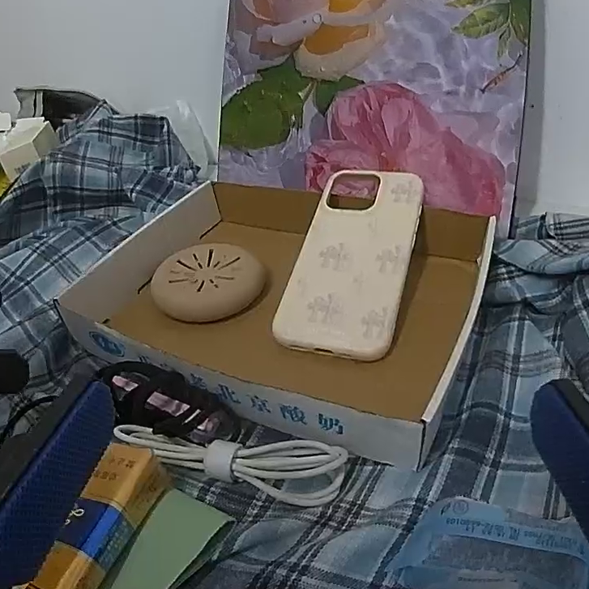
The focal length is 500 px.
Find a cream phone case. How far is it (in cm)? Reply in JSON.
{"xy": [340, 304], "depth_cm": 29.7}
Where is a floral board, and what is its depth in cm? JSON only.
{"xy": [381, 19], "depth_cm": 38.9}
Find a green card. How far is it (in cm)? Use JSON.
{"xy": [178, 531], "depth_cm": 17.2}
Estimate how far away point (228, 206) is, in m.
0.426
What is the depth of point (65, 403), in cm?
8.7
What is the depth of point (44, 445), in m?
0.075
